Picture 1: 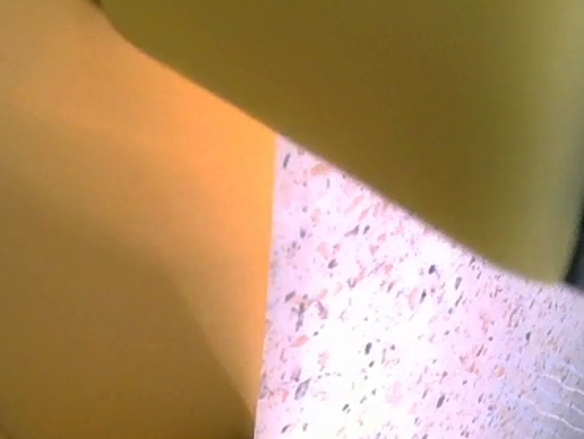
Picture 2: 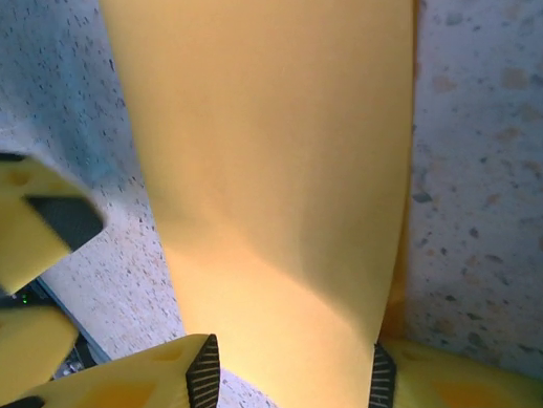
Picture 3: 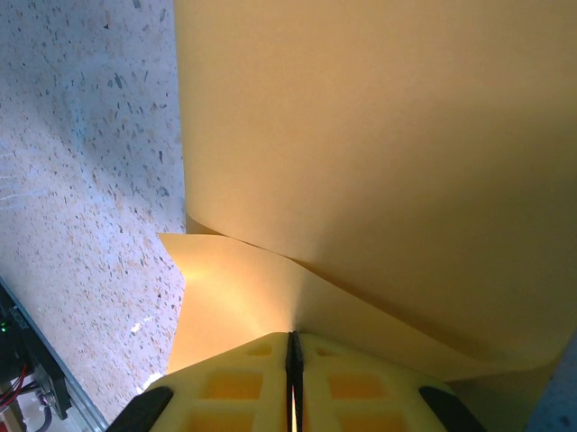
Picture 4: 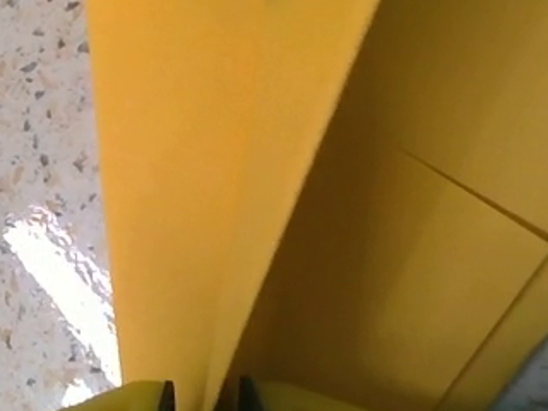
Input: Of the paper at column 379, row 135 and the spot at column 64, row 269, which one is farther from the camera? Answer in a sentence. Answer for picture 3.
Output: The more distant is the spot at column 64, row 269.
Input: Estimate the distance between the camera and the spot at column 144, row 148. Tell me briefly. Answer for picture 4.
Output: 0.105m, roughly.
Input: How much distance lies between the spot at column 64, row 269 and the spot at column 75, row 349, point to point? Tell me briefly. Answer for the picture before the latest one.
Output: roughly 0.085m
